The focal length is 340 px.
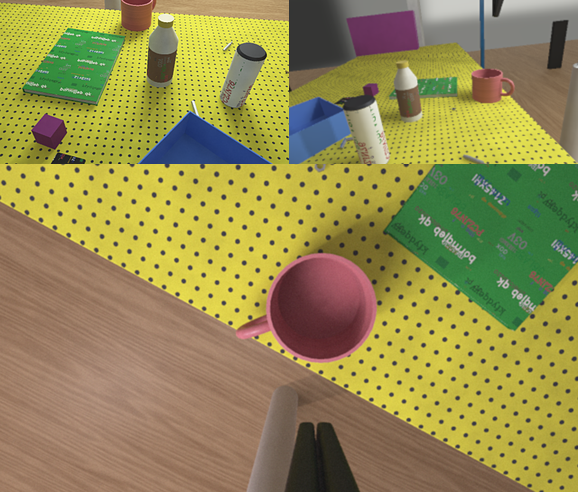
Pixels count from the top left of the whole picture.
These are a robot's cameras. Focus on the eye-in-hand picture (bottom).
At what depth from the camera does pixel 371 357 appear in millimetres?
360

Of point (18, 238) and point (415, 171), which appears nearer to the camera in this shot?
point (415, 171)

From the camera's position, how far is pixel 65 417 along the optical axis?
1249 millimetres

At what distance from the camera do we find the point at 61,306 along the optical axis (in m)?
1.170

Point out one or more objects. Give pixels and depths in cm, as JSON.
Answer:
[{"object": "book", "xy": [502, 225], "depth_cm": 31.6}, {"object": "mug", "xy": [318, 308], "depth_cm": 34.9}]

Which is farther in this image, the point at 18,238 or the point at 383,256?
the point at 18,238

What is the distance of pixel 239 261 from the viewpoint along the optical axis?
0.349 meters

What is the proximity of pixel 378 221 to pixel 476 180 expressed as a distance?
93 millimetres

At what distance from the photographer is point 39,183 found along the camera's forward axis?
1.131ft

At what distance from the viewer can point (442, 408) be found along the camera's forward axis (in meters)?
0.367

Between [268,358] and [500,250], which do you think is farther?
[268,358]

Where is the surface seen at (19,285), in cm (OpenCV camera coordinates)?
(-90.8, -14.3, 116.4)

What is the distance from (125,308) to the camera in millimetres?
1159

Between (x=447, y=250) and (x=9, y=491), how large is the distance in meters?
1.722

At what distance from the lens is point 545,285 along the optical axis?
0.324 meters

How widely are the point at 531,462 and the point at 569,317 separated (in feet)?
0.527

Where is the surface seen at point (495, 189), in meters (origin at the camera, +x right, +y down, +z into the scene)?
(0.189, -0.126, 0.311)

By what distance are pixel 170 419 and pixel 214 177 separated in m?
1.071
